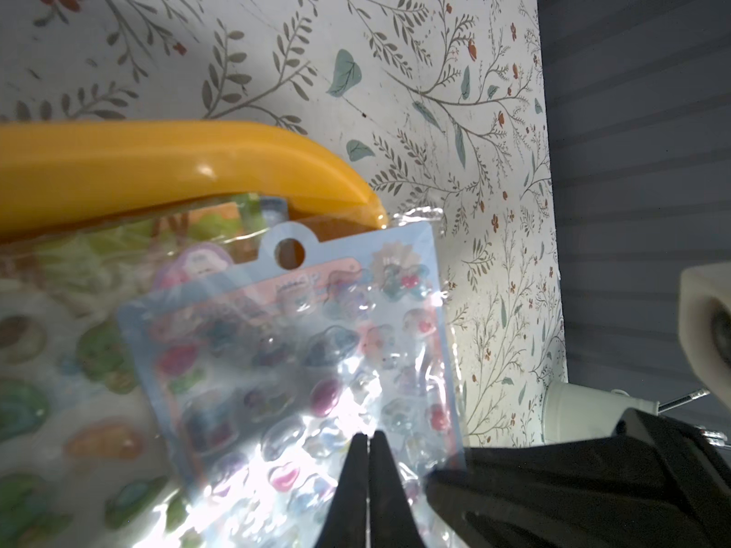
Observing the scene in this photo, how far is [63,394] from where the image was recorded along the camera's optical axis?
7.3 centimetres

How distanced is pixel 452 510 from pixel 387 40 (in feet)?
0.78

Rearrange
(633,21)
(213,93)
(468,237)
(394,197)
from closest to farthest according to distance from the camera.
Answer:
(213,93) → (394,197) → (468,237) → (633,21)

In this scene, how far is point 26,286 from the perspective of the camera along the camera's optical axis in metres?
0.07

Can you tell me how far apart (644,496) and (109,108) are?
209 mm

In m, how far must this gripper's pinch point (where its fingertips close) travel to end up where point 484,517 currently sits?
0.06

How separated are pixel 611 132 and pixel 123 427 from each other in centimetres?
56.5

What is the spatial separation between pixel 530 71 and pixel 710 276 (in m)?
0.40

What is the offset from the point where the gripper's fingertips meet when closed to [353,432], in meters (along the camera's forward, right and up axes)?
(0.005, -0.004, 0.002)

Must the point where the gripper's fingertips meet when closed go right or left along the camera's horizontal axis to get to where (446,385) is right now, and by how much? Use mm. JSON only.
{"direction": "right", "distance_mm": 27}

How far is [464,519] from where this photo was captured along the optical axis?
0.11 meters

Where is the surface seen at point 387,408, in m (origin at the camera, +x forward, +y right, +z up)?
(0.101, 0.007, -0.042)

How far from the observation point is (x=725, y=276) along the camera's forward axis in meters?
0.07

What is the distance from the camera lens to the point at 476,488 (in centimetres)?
10.5

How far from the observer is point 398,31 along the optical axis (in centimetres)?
20.5

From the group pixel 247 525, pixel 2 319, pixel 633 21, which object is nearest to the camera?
pixel 2 319

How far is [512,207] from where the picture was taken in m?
0.34

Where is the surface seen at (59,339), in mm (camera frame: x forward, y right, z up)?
(72, -72, -14)

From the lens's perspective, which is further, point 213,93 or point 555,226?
point 555,226

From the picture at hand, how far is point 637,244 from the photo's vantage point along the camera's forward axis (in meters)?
0.43

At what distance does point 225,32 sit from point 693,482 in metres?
0.23

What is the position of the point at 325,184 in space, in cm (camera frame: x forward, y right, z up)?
(8.9, -1.2, 2.4)

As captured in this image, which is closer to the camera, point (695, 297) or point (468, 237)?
point (695, 297)

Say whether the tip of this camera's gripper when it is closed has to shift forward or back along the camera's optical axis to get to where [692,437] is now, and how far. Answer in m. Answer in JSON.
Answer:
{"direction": "forward", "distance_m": 0.024}

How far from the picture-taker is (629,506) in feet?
0.30

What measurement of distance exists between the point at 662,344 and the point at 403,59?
0.52 metres
